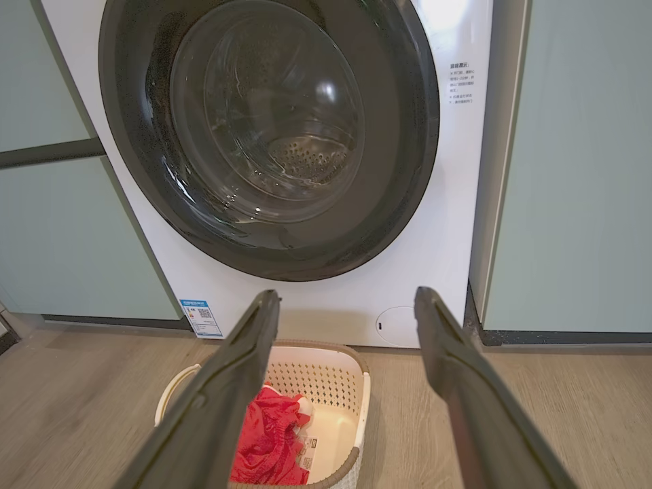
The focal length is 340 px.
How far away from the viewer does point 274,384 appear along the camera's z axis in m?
0.612

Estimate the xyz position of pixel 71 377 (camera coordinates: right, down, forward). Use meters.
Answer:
(-0.602, 0.316, 0.796)

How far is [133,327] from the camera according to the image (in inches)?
36.47

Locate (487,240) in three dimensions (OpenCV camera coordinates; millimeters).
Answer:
(260, -6, 524)

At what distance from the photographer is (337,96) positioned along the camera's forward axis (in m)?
0.455

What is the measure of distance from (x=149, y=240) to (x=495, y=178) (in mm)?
630

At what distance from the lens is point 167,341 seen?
854 millimetres

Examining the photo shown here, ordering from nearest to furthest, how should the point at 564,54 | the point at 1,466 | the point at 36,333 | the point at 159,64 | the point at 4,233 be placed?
1. the point at 564,54
2. the point at 159,64
3. the point at 1,466
4. the point at 4,233
5. the point at 36,333

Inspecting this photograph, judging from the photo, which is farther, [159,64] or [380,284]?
[380,284]

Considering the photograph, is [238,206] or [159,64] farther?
[238,206]

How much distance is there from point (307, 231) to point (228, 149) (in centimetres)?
18.3

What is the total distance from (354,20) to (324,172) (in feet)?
0.693

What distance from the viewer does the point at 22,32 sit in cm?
49.0

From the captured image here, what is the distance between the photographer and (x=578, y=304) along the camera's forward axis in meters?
0.548

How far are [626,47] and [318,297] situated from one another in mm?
574

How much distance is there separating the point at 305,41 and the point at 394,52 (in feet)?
0.408

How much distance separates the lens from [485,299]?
578 millimetres

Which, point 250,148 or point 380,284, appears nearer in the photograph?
point 250,148

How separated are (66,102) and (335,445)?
0.709 m

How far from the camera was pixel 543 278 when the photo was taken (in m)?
0.533

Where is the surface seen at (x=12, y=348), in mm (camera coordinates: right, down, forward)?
(-874, 289, 933)

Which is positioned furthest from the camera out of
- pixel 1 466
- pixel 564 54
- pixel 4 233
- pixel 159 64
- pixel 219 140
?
pixel 4 233

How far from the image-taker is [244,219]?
0.569 meters
